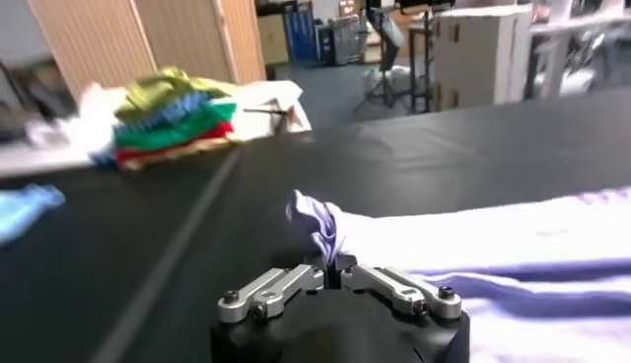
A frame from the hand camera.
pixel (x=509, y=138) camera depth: 0.44 m
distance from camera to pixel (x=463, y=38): 1.48 m
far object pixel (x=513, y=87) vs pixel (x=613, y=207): Pixel (x=513, y=87)
